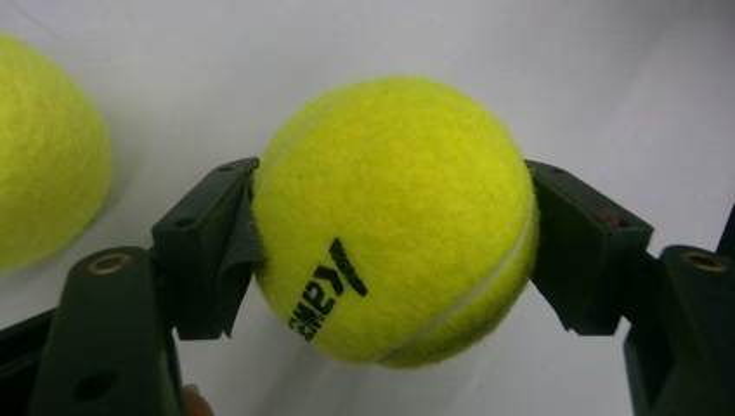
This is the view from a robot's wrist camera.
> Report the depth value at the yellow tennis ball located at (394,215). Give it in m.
0.058 m
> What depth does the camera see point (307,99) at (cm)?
15.4 cm
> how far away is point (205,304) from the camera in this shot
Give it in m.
0.075 m
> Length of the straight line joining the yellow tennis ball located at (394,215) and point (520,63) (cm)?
15.6 cm
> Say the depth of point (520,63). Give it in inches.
7.1 in
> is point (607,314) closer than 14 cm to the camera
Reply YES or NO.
YES
